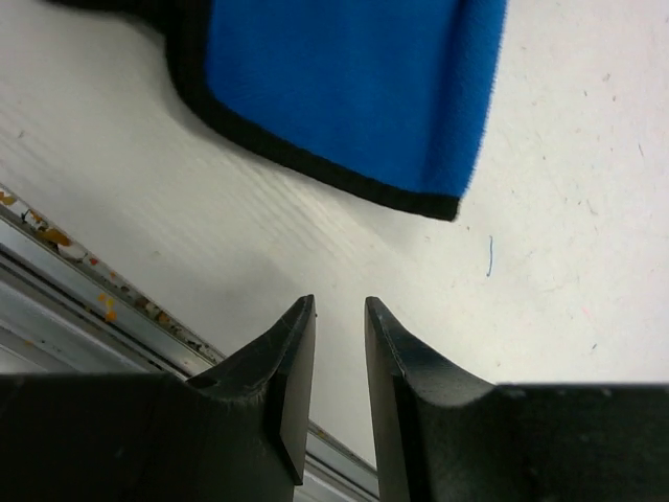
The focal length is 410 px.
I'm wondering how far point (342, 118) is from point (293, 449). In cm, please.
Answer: 12.6
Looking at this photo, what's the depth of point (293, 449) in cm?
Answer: 9.2
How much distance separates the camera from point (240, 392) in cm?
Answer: 6.7
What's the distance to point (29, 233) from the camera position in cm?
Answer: 14.2
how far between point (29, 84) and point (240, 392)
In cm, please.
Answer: 13.4
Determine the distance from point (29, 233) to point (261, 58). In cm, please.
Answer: 10.3
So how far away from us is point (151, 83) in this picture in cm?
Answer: 14.8
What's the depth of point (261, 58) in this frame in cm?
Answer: 15.1
